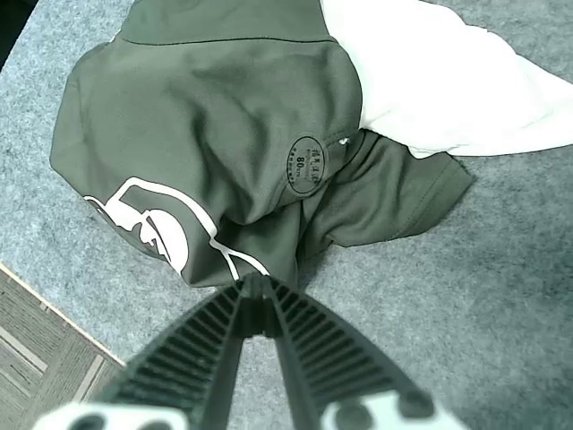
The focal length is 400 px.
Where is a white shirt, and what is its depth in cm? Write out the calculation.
Location: (448, 81)
Opposite edges: (360, 79), (562, 79)
Apparent size = 562 − 360 = 202 px
Real size ≈ 12.5 cm
Distance = focal length × real size ÷ apparent size = 400 × 12.5 ÷ 202 = 24.8 cm
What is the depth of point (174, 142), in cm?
21.7
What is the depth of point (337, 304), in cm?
26.9
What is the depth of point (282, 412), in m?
0.272
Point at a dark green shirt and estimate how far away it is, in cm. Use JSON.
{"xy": [207, 134], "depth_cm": 22.1}
